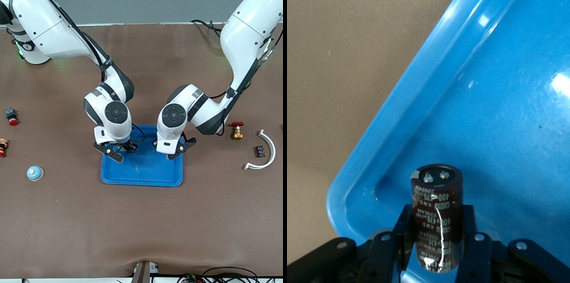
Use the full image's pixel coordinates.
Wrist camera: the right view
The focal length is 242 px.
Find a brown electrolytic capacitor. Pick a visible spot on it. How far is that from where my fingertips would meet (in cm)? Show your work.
Where the fingertips would meet: pixel (438, 227), depth ~ 16.4 cm
Brown electrolytic capacitor: pixel (436, 217), depth ~ 13.3 cm
Ahead = object depth - fingertip depth = 13.3 - 16.4 = -3.1 cm
Right of the fingertips ~ 0.1 cm
Down from the fingertips ~ -1.7 cm
Total distance = sqrt(ahead**2 + right**2 + down**2) = sqrt((-3.1)**2 + 0.1**2 + (-1.7)**2) = 3.5 cm
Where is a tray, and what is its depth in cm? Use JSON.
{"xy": [551, 140], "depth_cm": 16.7}
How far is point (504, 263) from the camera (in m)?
0.106
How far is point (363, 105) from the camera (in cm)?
17.7
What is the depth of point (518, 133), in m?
0.168
